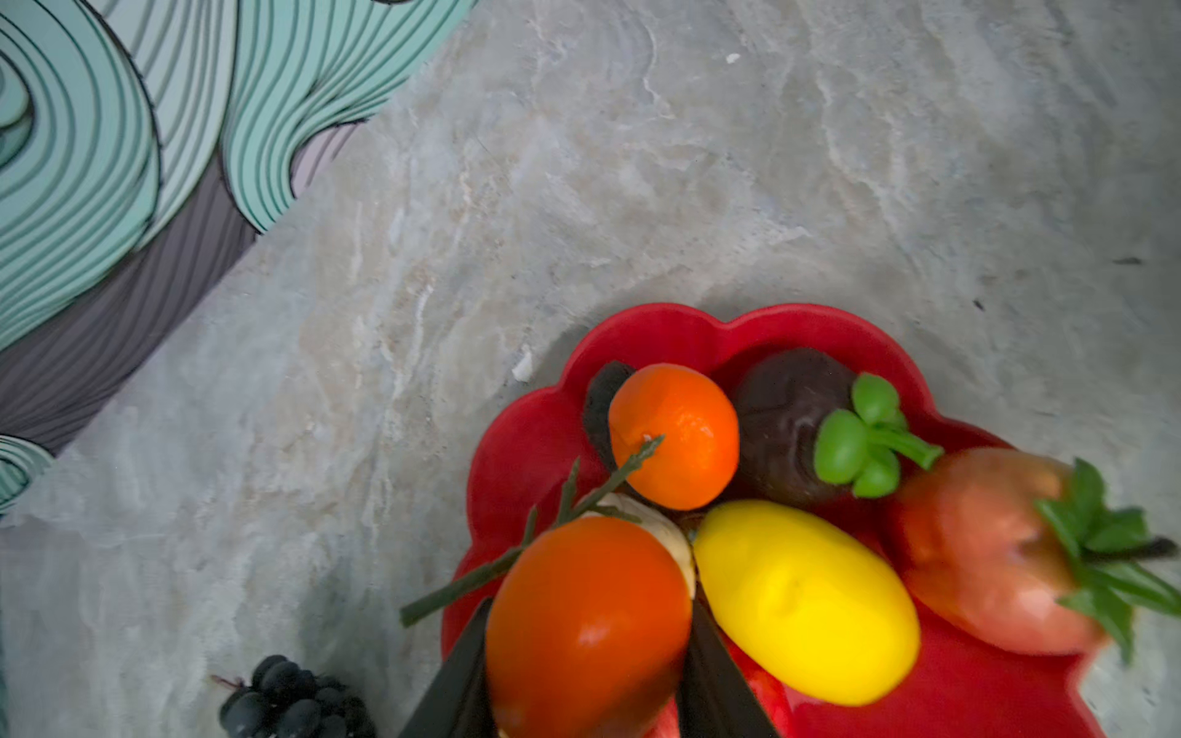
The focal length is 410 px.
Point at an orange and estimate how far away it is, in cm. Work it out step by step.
Location: (670, 401)
Edge pixels: (610, 436), (738, 436)
Apparent size = 738 - 610 = 128 px
Physical size ≈ 4.5 cm
Distance from the camera = focal length · physical size / apparent size = 410 · 4.5 / 128 = 14.4 cm
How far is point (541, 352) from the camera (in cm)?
27.9
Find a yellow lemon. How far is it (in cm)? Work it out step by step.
Location: (809, 601)
Edge pixels: (757, 662), (849, 536)
Apparent size = √((849 - 757)² + (662 - 536)²) = 156 px
Physical size ≈ 5.6 cm
Distance from the camera = focal length · physical size / apparent size = 410 · 5.6 / 156 = 14.7 cm
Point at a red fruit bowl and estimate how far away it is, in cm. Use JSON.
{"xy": [974, 690], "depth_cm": 15.6}
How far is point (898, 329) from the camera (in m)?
0.209
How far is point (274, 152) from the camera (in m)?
0.392
